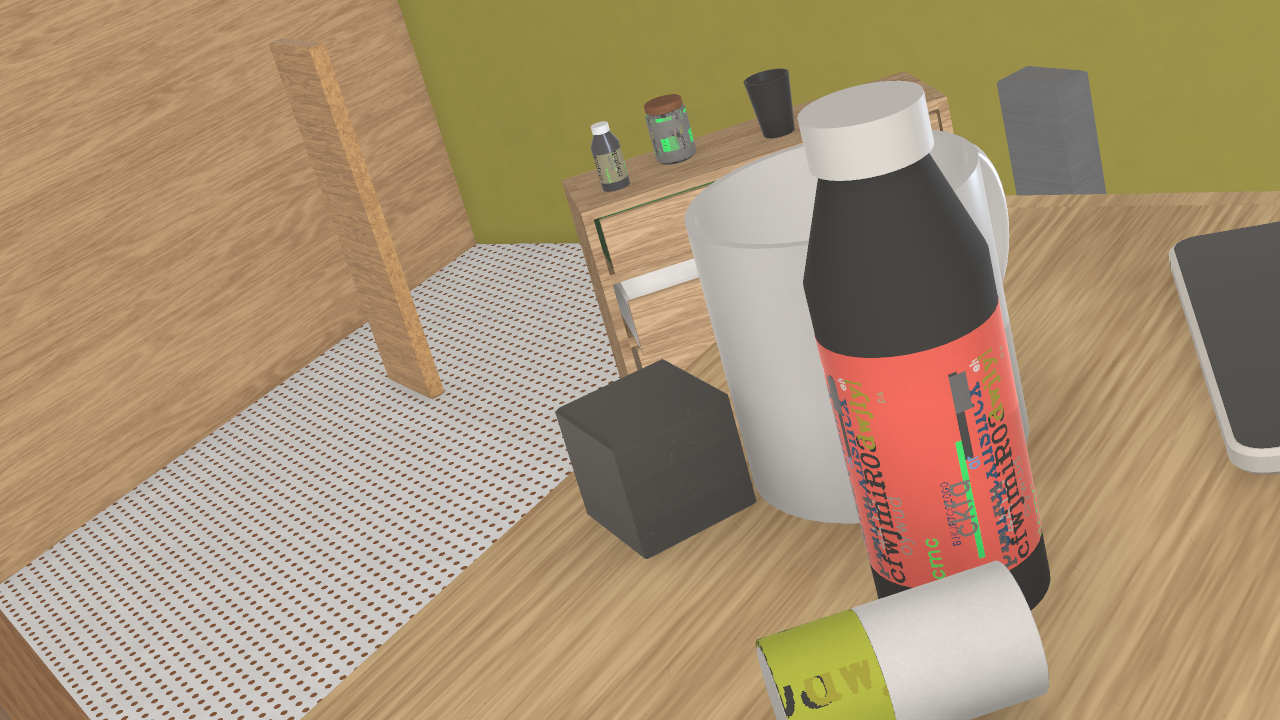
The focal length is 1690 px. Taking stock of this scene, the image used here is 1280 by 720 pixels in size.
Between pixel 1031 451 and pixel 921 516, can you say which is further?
pixel 1031 451

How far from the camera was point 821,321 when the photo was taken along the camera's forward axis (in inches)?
16.07

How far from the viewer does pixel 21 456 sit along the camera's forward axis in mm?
3643

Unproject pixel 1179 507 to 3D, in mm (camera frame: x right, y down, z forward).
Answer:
(146, 40, 458)

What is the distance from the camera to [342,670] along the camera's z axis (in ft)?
9.652

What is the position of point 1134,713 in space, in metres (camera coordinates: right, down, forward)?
(0.114, 0.081, 0.388)

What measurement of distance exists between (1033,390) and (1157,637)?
13.9 cm

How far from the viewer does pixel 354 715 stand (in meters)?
0.471

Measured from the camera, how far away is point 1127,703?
0.392m

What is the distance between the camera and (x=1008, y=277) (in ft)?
2.027

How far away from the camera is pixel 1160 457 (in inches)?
19.00

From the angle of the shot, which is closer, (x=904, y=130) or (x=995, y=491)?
(x=904, y=130)

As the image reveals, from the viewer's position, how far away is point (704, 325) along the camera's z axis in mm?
2849

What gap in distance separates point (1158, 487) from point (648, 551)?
0.147m

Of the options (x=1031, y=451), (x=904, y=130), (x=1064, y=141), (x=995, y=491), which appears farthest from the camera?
(x=1064, y=141)

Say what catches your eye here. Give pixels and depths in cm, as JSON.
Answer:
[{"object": "battery", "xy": [912, 654], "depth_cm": 38.4}]

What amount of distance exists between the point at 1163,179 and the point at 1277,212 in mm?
3123

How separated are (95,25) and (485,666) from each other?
11.744ft
